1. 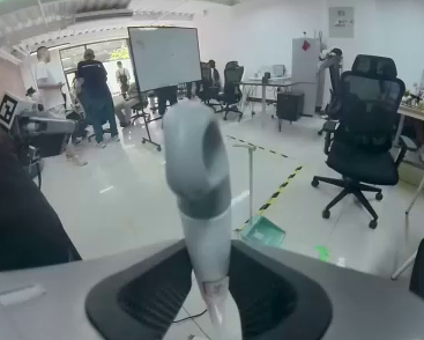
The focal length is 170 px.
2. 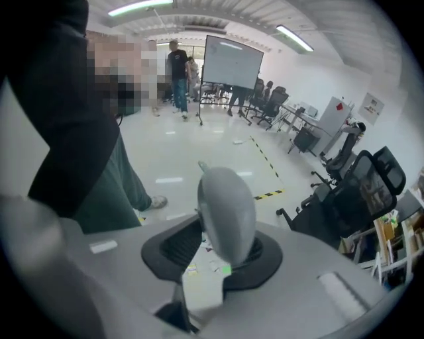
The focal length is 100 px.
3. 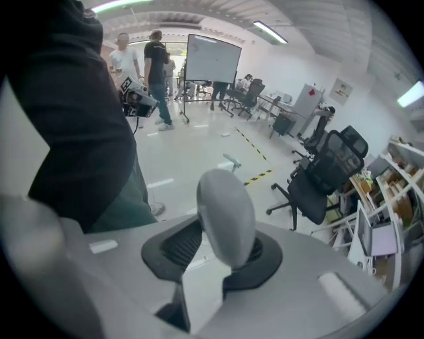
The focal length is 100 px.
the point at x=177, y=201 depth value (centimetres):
103
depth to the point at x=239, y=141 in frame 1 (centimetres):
249
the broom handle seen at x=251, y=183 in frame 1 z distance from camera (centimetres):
99
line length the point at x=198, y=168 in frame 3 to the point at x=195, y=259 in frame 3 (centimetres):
104
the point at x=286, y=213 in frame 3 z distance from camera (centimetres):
106
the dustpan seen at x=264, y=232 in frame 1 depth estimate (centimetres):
119
